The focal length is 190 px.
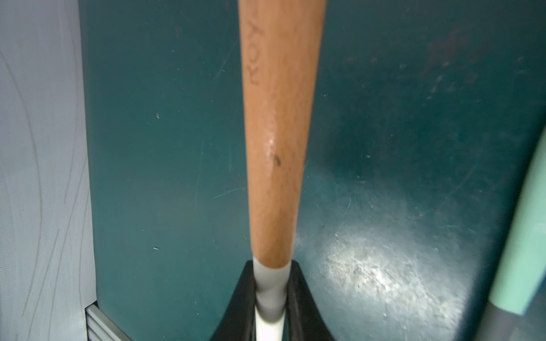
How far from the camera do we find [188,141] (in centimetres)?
20.0

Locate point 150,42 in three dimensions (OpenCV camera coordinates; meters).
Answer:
(-0.128, -0.123, 0.205)

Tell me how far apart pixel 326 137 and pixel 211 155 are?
11.0 cm

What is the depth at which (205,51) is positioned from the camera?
0.176m

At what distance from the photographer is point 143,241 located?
0.259 m

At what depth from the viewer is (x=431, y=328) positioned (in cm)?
12.6

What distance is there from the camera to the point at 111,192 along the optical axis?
27.8 cm

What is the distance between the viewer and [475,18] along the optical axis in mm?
100

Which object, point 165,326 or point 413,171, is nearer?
point 413,171

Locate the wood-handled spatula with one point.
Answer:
(277,133)

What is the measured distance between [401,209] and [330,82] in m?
0.093

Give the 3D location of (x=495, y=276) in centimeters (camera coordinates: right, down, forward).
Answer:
(12.9, 6.0, 10.9)

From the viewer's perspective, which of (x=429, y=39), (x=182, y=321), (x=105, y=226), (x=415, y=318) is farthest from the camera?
(x=105, y=226)

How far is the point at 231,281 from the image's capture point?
0.651 feet

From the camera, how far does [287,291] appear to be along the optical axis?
0.229 feet

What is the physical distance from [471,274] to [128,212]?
35.0 cm

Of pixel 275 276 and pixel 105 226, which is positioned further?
pixel 105 226

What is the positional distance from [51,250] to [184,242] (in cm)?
27.3
